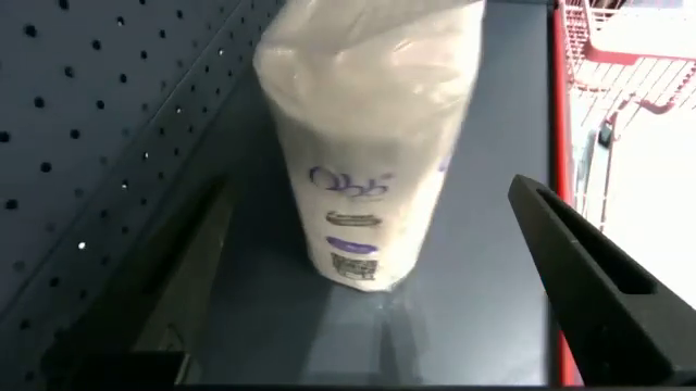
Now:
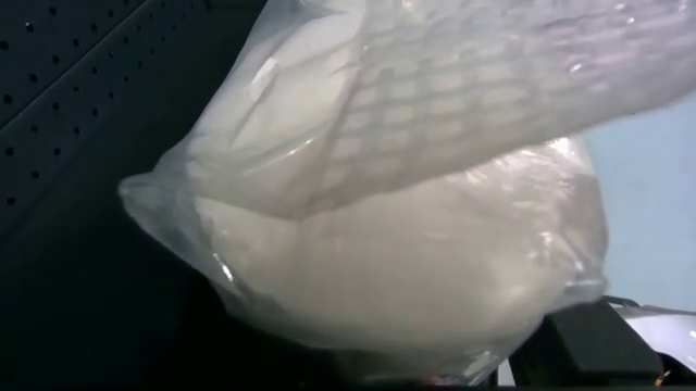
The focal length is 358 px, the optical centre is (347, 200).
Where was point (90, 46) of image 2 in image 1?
[205, 44]
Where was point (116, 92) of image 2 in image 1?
[223, 89]
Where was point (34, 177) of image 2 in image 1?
[158, 178]
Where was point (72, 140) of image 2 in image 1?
[188, 140]
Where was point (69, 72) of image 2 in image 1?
[188, 73]
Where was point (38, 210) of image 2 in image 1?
[163, 210]
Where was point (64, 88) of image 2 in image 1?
[184, 90]
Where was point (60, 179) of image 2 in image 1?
[179, 180]
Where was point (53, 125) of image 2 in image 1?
[175, 127]
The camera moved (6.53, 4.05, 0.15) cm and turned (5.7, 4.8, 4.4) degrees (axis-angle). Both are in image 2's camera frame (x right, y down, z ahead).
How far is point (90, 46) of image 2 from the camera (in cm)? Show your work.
In image 1: (205, 44)
Lens distortion: small
Without the rotation = (205, 44) rotated by (-5.7, -4.8, -4.4) degrees = (165, 92)
Shift in x = 165 - 90 = 75 px
Pixels from centre = 165 - 347 = -182 px
Depth = (focal length · move right - pixels from centre · move ahead) / shift = (358 · 6.53 - (-182) · 0.15) / 75 = (2337.74 - (-27.3)) / 75 = 2365.04 / 75 = 31.5 cm
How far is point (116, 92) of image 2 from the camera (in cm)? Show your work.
In image 1: (223, 89)
Lens distortion: small
Without the rotation = (223, 89) rotated by (-5.7, -4.8, -4.4) degrees = (185, 135)
Shift in x = 185 - 116 = 69 px
Pixels from centre = 185 - 347 = -162 px
Depth = (focal length · move right - pixels from centre · move ahead) / shift = (358 · 6.53 - (-162) · 0.15) / 69 = (2337.74 - (-24.3)) / 69 = 2362.04 / 69 = 34.2 cm
